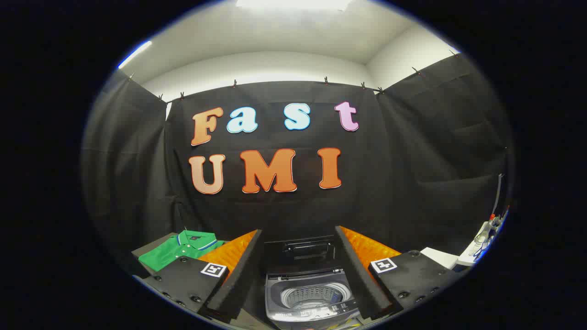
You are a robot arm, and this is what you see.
- Where along the depth axis is the surface at (317, 65), counting from the camera, in inches? Just the number.
= 49
- Depth reading at the surface at (218, 134), in inches? Just the number.
= 38
- How far does the surface at (228, 80) lie from the point of view of this shot, in inches? Just the number.
= 42
- If I'm looking through this camera, how far away is the surface at (291, 143), in inches? Just the number.
= 40
- How far does the surface at (297, 217) lie from the point of view of this shot, in inches? Just the number.
= 40
- Distance of the surface at (289, 181) from the lens, in inches? Just the number.
= 40
- Can you measure the surface at (228, 80) to the surface at (289, 181), in inches? Just the number.
= 50
